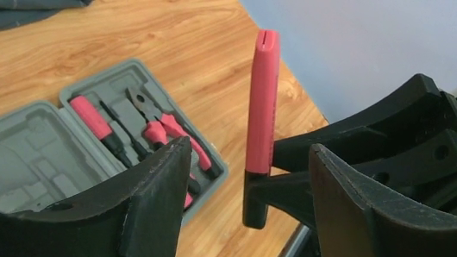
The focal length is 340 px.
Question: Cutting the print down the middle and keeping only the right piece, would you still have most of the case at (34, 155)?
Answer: no

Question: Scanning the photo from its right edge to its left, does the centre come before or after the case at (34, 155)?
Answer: before

